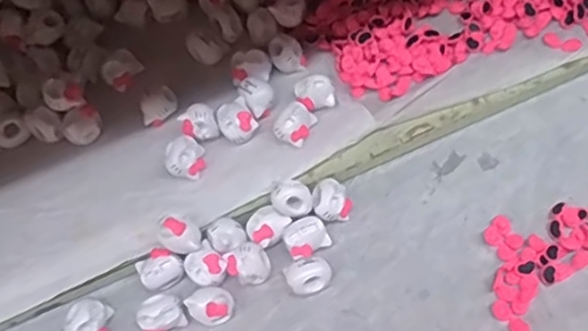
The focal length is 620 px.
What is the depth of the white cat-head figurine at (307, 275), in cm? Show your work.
Endpoints: (286, 283), (331, 268)
Physical span ≈ 2.8 cm
Span in the image = √((331 − 286)² + (283 − 268)²) = 47 px
Distance from the camera = focal length × physical span ÷ span in the image = 620 × 2.8 ÷ 47 = 36.9 cm
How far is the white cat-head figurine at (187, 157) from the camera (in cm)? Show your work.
Endpoints: (184, 134), (184, 178)
Physical span ≈ 2.7 cm
Span in the image = 178 − 134 = 44 px
Distance from the camera = focal length × physical span ÷ span in the image = 620 × 2.7 ÷ 44 = 38.0 cm
